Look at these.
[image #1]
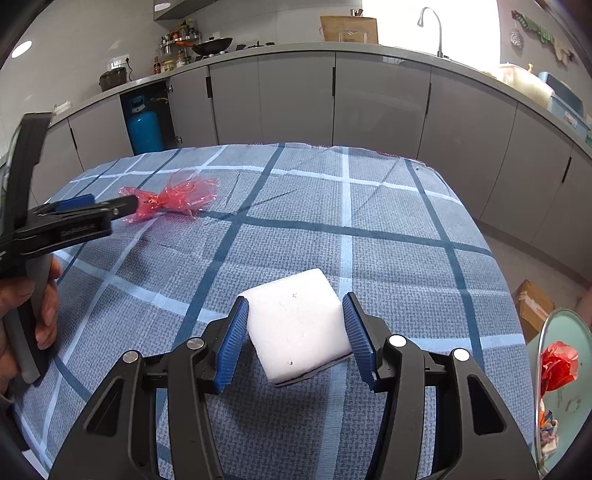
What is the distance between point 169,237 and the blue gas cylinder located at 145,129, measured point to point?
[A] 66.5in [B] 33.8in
[A]
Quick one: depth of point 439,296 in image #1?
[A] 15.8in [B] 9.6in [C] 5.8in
[C]
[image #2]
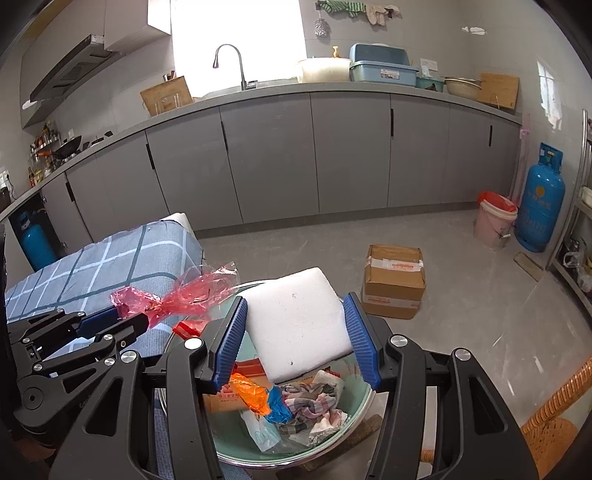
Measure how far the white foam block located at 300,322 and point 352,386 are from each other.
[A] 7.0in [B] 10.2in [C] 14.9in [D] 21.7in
[A]
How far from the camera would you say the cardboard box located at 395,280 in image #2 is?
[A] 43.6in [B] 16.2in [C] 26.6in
[C]
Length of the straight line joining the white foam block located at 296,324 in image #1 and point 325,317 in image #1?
0.6in.
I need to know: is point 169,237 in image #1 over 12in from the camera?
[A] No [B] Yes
[A]
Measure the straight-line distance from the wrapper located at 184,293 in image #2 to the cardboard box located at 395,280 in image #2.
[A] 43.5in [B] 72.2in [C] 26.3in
[C]
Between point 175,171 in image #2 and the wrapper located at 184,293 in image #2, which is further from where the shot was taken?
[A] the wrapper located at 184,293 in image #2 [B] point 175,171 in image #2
[B]
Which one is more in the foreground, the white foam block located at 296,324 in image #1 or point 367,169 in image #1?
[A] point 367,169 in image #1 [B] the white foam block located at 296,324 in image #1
[B]
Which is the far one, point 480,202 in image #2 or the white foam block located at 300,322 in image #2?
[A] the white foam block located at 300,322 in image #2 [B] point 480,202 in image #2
[B]
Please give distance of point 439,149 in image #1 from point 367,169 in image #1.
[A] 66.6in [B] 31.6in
[B]
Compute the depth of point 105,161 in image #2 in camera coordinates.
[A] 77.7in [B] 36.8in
[B]
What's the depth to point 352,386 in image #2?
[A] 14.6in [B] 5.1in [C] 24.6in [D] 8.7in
[D]
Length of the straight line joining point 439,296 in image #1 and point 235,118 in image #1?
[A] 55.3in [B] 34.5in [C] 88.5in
[A]
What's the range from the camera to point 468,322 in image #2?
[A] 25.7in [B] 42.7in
[A]
